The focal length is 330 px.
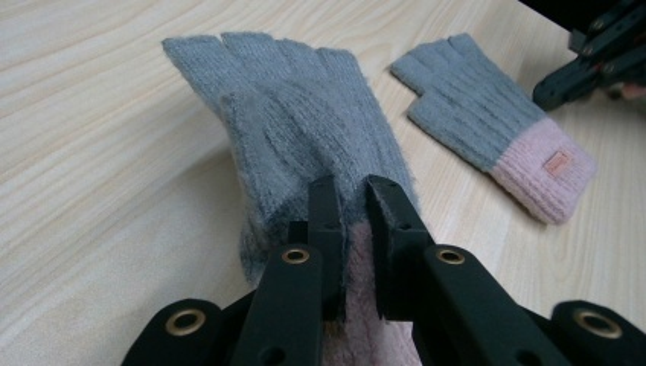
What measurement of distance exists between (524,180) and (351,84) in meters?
0.129

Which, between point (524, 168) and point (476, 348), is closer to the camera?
point (476, 348)

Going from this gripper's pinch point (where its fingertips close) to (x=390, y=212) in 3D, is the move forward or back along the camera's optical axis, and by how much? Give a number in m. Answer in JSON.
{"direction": "back", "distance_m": 0.028}

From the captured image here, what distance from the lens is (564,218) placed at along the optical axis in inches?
7.83

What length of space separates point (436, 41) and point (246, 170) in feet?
0.757

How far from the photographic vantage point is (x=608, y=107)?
0.308 metres

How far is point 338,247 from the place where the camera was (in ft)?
0.255

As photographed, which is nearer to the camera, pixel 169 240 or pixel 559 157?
pixel 169 240

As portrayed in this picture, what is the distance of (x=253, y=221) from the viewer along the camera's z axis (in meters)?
0.101

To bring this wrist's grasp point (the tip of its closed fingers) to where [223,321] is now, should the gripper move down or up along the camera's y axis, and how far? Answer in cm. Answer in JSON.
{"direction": "down", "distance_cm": 1.8}

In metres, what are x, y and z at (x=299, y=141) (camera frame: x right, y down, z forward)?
(-0.008, -0.015, 0.117)

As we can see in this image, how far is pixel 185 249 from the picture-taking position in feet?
0.468

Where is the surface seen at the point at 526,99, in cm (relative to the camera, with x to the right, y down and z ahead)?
(15.4, -6.2, 24.7)

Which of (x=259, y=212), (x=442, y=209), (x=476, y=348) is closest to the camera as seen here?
(x=476, y=348)

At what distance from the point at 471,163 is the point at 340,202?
14.6 cm

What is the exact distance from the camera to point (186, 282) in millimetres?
136

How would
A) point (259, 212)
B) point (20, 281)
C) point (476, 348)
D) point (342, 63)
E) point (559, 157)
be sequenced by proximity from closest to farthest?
point (476, 348), point (259, 212), point (20, 281), point (342, 63), point (559, 157)

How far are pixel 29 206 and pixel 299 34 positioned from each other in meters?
0.187

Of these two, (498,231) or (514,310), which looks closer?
(514,310)

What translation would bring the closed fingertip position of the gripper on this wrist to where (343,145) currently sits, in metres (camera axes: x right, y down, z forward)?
(-0.003, -0.020, 0.005)

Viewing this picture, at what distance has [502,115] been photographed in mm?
230

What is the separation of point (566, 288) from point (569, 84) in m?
0.153

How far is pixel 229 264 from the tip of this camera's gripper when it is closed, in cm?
6.7

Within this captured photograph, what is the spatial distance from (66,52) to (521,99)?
0.296 m

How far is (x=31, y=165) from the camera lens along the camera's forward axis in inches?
5.61

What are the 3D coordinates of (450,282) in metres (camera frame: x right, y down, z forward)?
(0.024, 0.019, 0.062)

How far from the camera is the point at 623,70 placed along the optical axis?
22.7 centimetres
